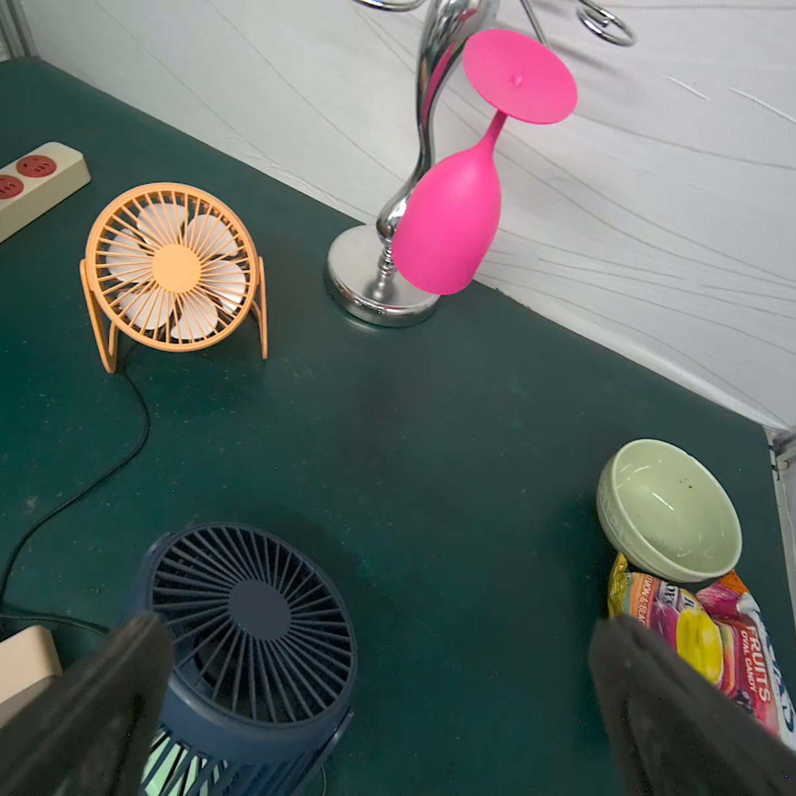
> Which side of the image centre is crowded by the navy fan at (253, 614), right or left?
Left.
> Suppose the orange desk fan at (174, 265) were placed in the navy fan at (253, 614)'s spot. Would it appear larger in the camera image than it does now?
Yes.
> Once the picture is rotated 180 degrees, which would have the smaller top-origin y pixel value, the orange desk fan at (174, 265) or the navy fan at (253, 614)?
The navy fan.
